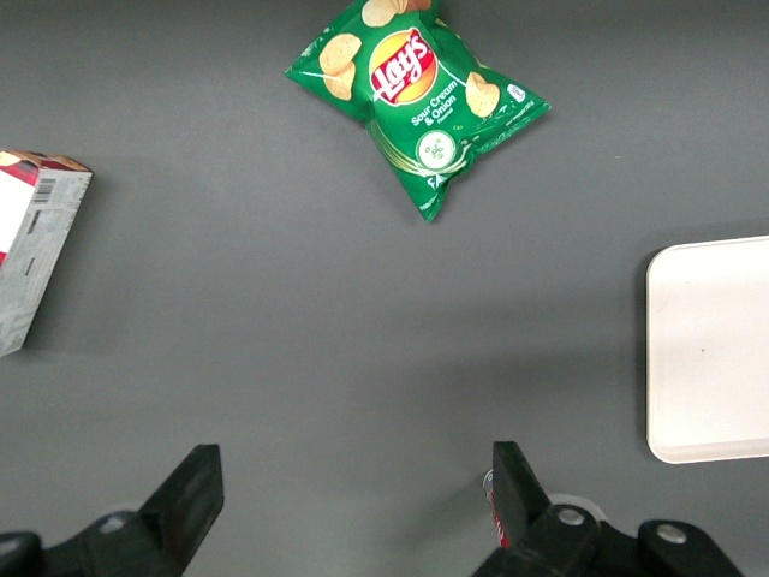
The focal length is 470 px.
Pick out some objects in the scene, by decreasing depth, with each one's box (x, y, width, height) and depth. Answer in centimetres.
white plastic tray: [648, 237, 121, 226]; 53.3 cm
cardboard box: [0, 150, 93, 207]; 46.1 cm
green chip bag: [286, 0, 263, 221]; 43.6 cm

